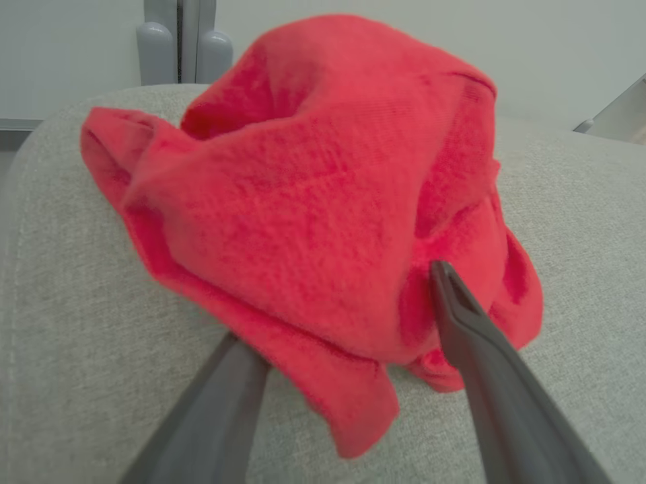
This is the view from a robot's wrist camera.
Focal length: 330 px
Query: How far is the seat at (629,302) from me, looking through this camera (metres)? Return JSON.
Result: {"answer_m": 0.212}
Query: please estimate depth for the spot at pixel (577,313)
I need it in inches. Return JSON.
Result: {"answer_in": 7.5}
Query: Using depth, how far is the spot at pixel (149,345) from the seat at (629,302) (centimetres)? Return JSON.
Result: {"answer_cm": 29.4}
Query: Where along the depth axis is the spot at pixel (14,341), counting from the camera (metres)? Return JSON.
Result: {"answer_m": 0.136}
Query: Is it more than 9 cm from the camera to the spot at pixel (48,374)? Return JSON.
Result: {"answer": true}
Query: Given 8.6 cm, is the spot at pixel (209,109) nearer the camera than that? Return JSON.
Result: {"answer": false}
